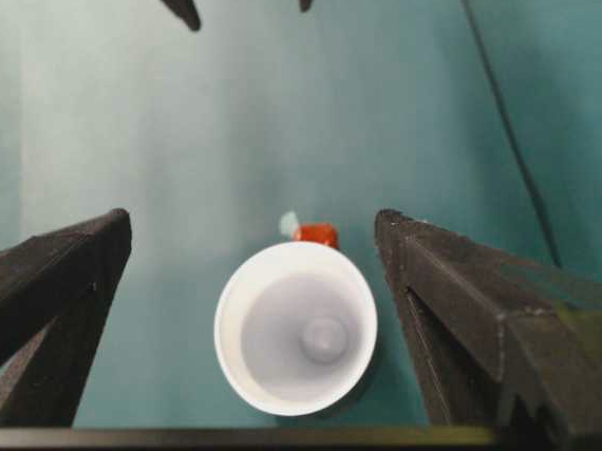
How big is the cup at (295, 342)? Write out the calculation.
Real size ≈ 8.3 cm
Edges: (295, 241), (295, 415)
Size in pixels = 415 - 241 = 174 px
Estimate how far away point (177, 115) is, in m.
0.476
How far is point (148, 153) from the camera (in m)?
0.467
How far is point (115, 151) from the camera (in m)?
0.472
